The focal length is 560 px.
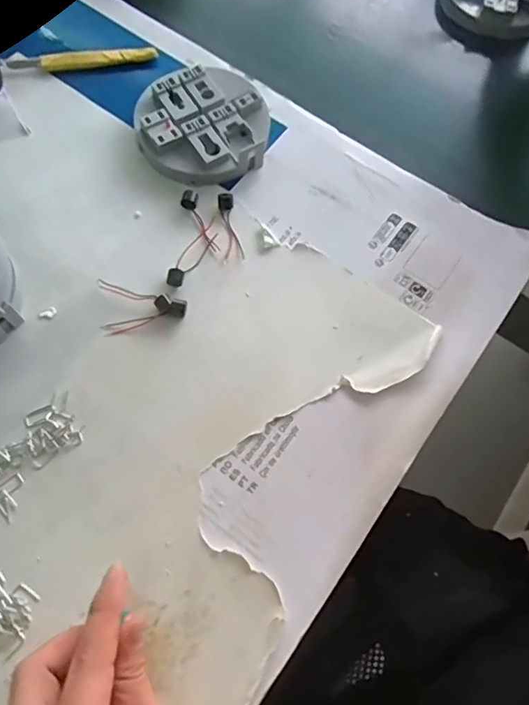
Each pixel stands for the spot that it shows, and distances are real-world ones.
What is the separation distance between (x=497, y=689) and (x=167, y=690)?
0.207 metres

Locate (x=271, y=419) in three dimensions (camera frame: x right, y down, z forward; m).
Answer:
(0.005, 0.045, 0.367)

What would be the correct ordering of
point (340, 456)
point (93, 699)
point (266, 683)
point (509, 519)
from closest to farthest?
point (93, 699)
point (266, 683)
point (340, 456)
point (509, 519)

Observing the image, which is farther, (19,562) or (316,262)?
(316,262)

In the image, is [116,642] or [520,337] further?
[520,337]

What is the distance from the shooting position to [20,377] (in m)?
0.367

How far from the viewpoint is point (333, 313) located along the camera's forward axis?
1.312ft

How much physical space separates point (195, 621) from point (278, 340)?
0.187 m

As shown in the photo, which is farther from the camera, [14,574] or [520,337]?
[520,337]

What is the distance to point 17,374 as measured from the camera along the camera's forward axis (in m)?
0.367

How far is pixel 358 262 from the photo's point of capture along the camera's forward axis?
0.416 metres

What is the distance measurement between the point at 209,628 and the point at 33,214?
12.09 inches

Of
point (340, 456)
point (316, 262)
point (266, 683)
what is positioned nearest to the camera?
point (266, 683)

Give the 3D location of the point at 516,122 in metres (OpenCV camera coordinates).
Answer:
(0.232, -0.211, 0.519)

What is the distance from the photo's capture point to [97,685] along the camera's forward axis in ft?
0.820

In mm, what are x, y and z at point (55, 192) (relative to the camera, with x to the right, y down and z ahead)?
(-157, -120, 418)

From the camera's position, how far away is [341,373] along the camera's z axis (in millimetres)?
380

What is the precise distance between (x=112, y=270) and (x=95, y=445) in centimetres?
12.5

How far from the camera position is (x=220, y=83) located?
1.458 feet

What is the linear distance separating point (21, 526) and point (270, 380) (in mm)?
180

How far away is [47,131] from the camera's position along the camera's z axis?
0.440 meters

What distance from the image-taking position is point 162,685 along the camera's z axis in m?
0.306

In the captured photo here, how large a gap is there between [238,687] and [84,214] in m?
0.330
